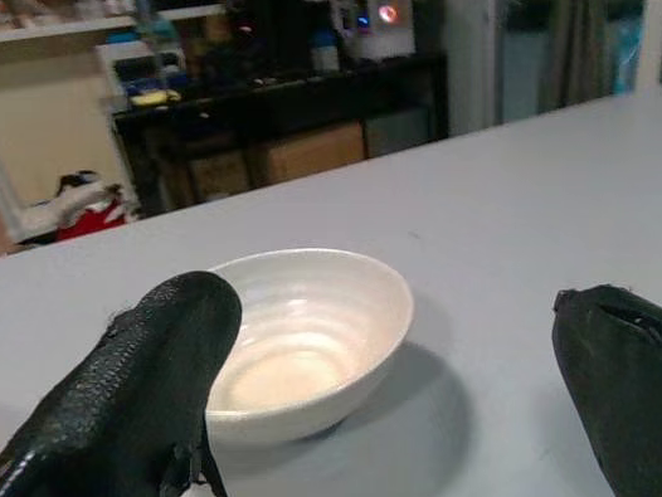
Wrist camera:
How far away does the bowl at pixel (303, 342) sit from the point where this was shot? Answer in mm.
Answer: It's 314mm away.
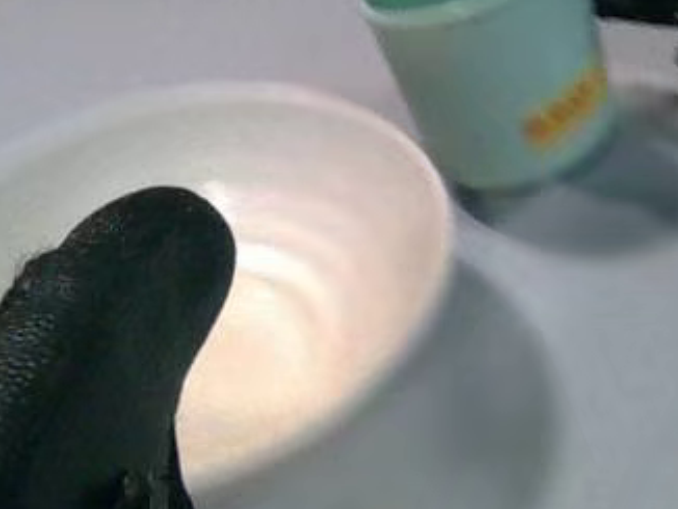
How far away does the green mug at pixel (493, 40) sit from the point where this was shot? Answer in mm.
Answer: It's 272mm away.
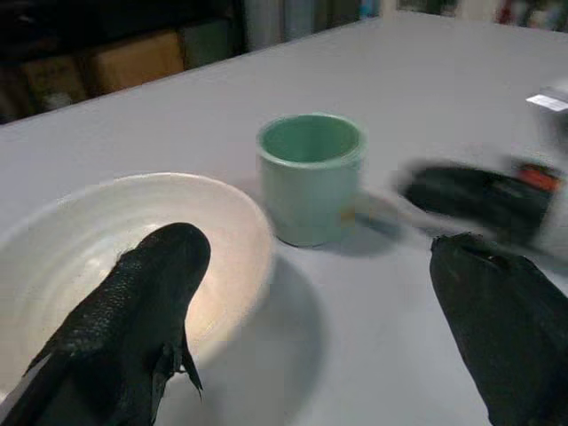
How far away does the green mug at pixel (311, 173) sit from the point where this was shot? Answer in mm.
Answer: It's 235mm away.
